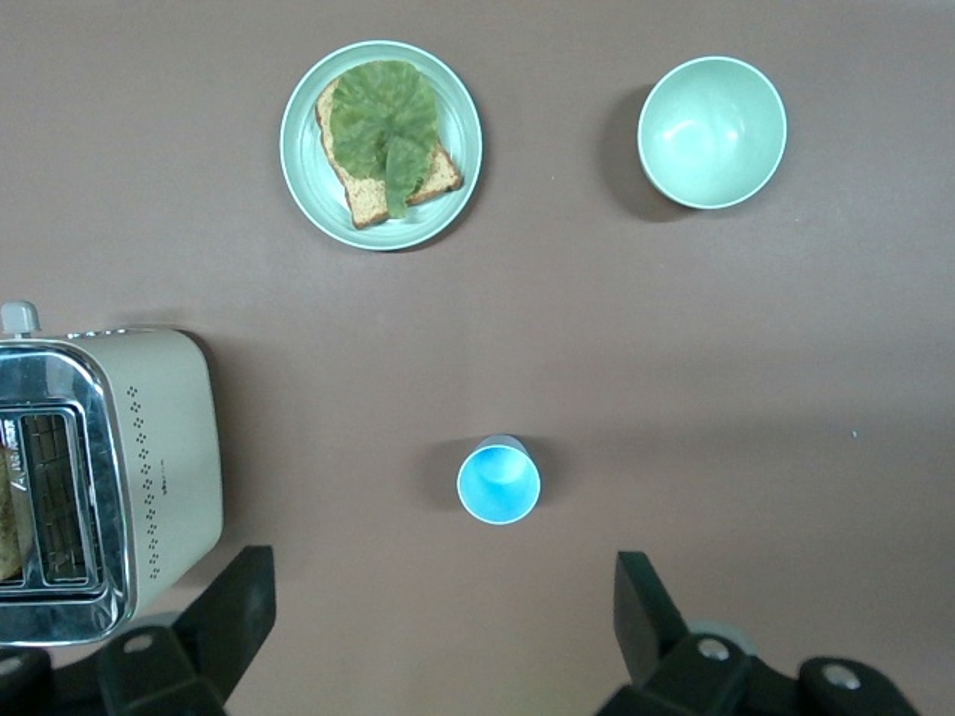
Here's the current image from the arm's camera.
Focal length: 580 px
1. Tell me if the pale green bowl at x=711, y=130 is wider than 20 centimetres. Yes or no?
no
2. How broad is the light-blue cup at x=499, y=478? Give it in centimeters. Tell me briefly.
Somewhere near 8.1 centimetres.
3. From the camera, how far is the light-blue cup at x=499, y=478? Give it in centimeters. Answer in a sentence.
It's about 60.2 centimetres away.
4. From the pale green bowl at x=711, y=130, how far is the light-blue cup at x=499, y=478? Give it in centimeters. Answer in a sentence.
That's roughly 40.5 centimetres.
5. From the camera, how far is the pale green bowl at x=711, y=130? Give it in centimeters. Answer in a sentence.
It's roughly 56.1 centimetres from the lens.
